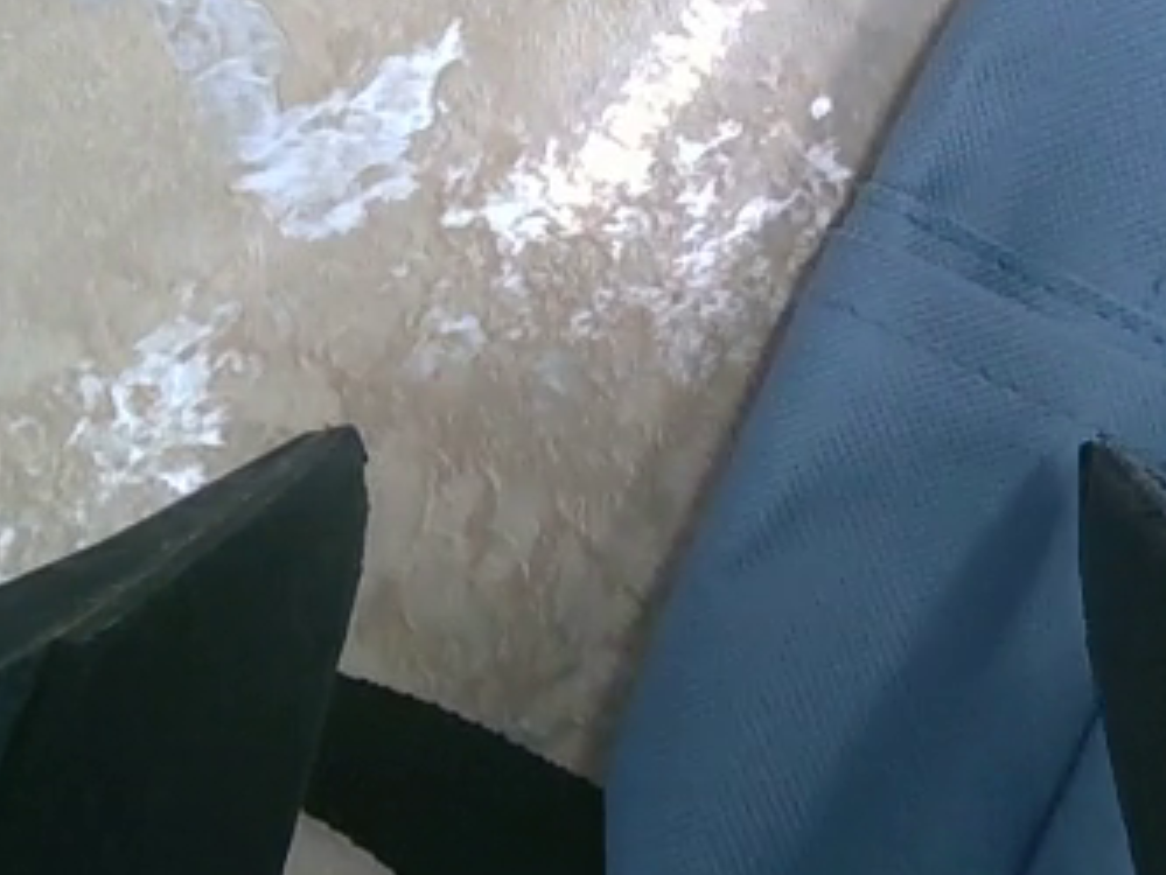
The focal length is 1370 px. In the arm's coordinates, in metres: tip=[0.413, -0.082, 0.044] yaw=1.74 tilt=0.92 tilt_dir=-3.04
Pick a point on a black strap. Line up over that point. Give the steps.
Black strap: pixel (463, 810)
Where the gripper would land: (711, 469)
Error right in the image: about -0.029 m
Error up in the image: about -0.044 m
Image right, in the arm's axes = (cos(yaw), sin(yaw)) = (cos(1.74), sin(1.74)) = (-0.168, 0.986)
Image up, in the arm's axes = (-sin(yaw), cos(yaw)) = (-0.986, -0.168)
Move = error right * image right + error up * image up = -0.029 * (-0.168, 0.986) + (-0.044) * (-0.986, -0.168) = (0.048, -0.021) m
Goal = tip + move = (0.413, -0.082) + (0.048, -0.021) = (0.461, -0.103) m
Length of the move = sqrt(0.048^2 + (-0.021)^2) = 0.052 m
Lined up before the move (within 0.02 m)? 0.052 >= 0.02, so no
